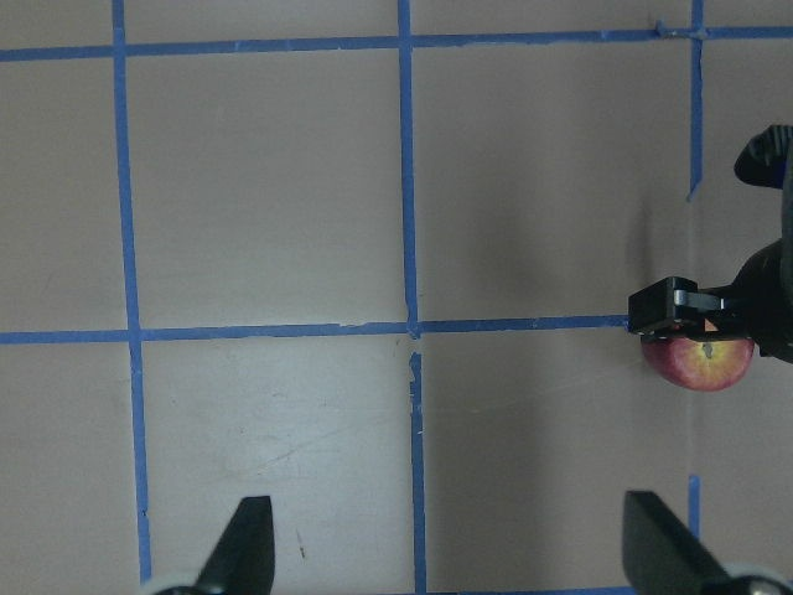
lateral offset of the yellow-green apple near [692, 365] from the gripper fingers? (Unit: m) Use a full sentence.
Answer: The TCP must translate sideways to align with the yellow-green apple near [692, 365], by 0.203m to the right.
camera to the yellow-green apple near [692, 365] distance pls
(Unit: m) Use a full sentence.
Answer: The z-distance from the camera to the yellow-green apple near [692, 365] is 0.428m.
